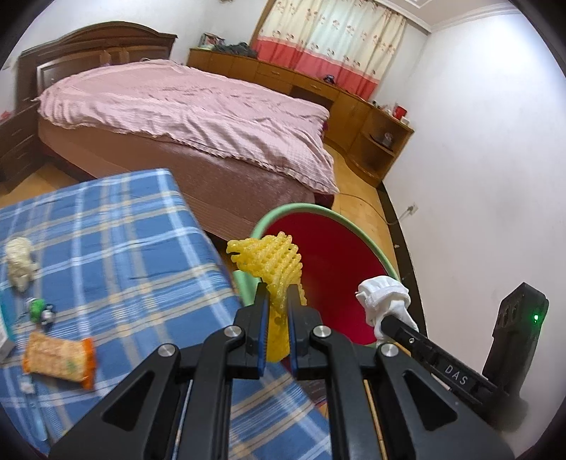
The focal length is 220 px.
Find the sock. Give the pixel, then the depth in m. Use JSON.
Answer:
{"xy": [383, 293], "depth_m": 0.187}

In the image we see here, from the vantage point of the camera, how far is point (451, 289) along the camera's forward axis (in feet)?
2.78

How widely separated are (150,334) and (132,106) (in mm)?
993

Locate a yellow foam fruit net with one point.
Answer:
(272,262)

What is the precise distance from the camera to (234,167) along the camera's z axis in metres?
0.67

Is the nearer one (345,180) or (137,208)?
(137,208)

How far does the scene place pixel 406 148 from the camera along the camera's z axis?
5.944 feet

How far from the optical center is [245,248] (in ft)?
0.43

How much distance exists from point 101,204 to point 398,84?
341.4cm

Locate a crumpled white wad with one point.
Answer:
(19, 262)

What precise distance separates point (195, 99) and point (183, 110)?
0.33m

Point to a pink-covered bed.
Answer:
(191, 106)

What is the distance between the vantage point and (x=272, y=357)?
121 millimetres

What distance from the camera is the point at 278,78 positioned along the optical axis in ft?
7.71

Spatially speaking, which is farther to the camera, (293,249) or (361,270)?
(361,270)

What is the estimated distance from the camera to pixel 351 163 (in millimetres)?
2365

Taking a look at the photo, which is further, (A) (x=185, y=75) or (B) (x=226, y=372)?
(A) (x=185, y=75)

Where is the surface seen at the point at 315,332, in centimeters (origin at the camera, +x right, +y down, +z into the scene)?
(1.3, 3.7, 7.6)

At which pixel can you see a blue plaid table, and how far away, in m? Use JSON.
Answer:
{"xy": [123, 226], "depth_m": 0.236}

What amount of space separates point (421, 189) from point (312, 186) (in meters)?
1.25

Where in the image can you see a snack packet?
(60,357)

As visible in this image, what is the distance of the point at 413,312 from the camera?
1.05 m

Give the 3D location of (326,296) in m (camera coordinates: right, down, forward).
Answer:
(0.099, 0.136, 0.451)
